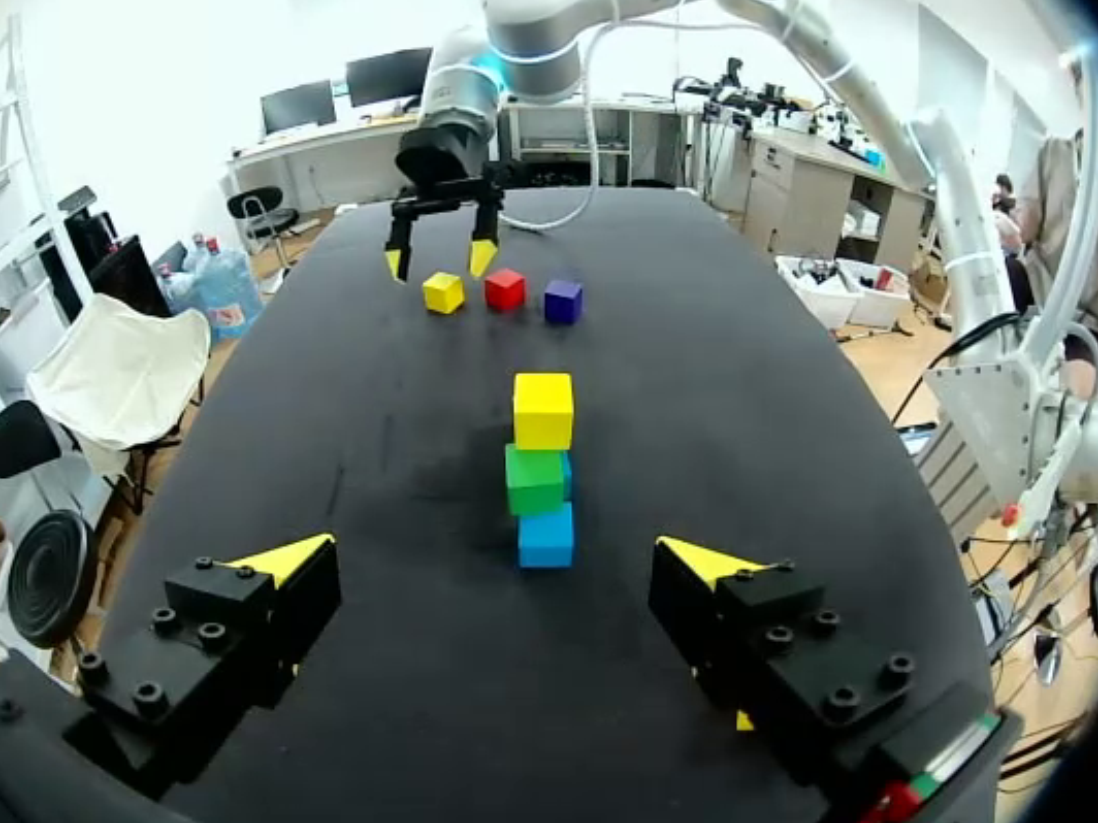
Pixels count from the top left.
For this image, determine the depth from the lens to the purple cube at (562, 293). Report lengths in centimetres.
The depth is 41.0cm.
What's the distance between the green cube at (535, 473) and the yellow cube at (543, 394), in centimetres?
Straight line: 4.2cm.
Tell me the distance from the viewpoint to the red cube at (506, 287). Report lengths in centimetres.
I'd say 43.1cm.
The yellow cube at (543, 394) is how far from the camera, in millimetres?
Depth: 232mm.
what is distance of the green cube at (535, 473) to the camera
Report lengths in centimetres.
I'd estimate 23.0cm.
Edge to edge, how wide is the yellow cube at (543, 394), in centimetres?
Somewhere near 3.0cm.
